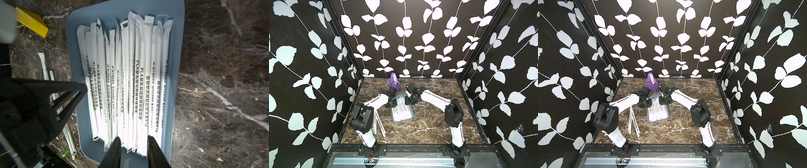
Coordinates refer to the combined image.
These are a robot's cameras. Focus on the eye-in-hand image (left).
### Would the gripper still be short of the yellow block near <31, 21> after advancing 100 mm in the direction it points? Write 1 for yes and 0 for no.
1

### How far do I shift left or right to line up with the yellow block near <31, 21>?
0.241 m to the left

